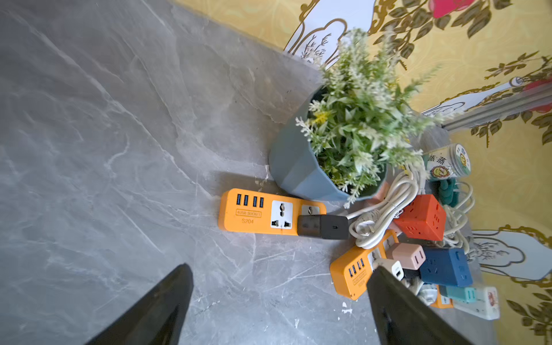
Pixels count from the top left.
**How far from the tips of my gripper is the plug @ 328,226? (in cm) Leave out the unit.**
15.8

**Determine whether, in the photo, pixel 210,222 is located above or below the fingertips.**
above

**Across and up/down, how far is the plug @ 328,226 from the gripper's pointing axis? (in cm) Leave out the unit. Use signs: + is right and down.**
[6.3, 8.1]

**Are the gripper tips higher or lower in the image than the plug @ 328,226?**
lower

